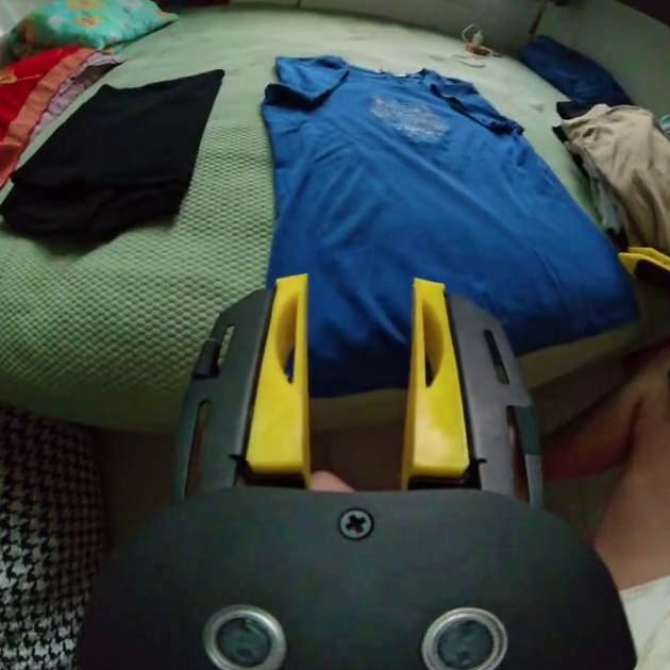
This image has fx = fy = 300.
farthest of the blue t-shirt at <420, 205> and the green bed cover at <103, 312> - the blue t-shirt
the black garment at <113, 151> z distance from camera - 37.3 cm
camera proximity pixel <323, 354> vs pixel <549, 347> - pixel <323, 354>
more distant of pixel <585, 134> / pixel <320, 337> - pixel <585, 134>
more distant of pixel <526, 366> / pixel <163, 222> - pixel <526, 366>
